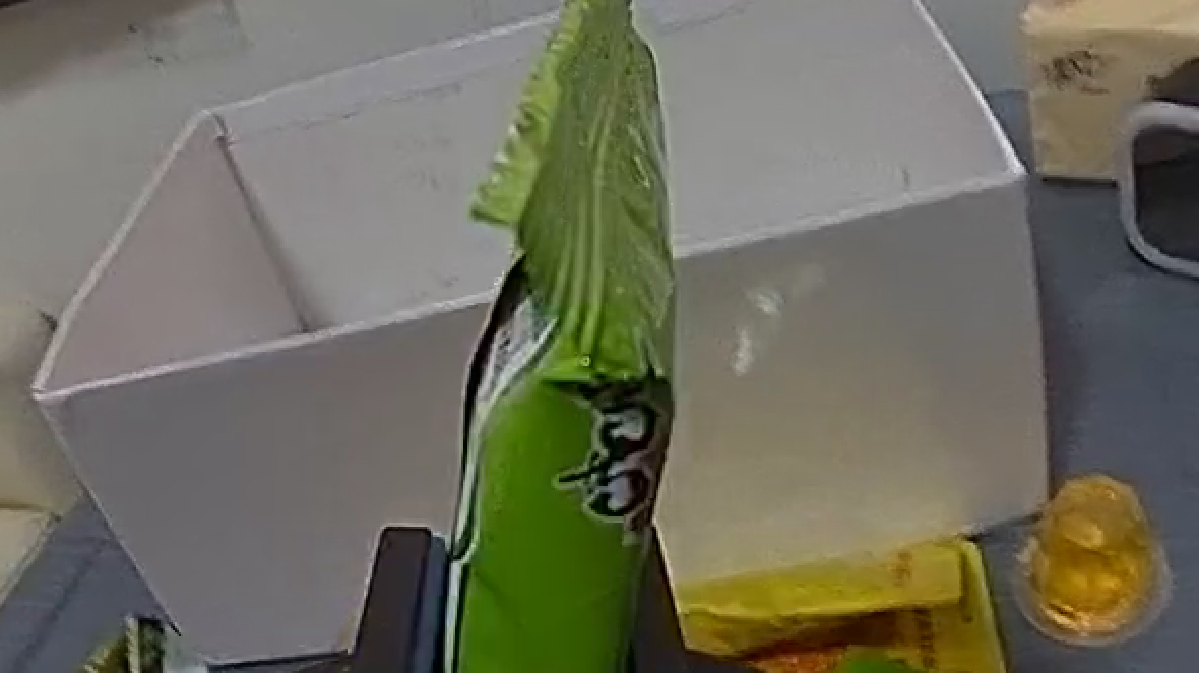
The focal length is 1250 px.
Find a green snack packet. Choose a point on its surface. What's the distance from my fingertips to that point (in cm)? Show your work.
Where the fingertips would meet: pixel (514, 588), depth ≈ 12.9 cm
Green snack packet: pixel (565, 432), depth ≈ 8.3 cm
Forward = object depth - fingertip depth = 8.3 - 12.9 = -4.6 cm
Right of the fingertips ≈ 0.3 cm
Down from the fingertips ≈ -2.4 cm
Distance = √(forward² + right² + down²) = √((-4.6)² + 0.3² + (-2.4)²) = 5.2 cm
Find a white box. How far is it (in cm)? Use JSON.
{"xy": [248, 385], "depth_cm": 33.7}
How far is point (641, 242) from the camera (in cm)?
9.1
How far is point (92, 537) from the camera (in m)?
0.486
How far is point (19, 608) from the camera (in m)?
0.460
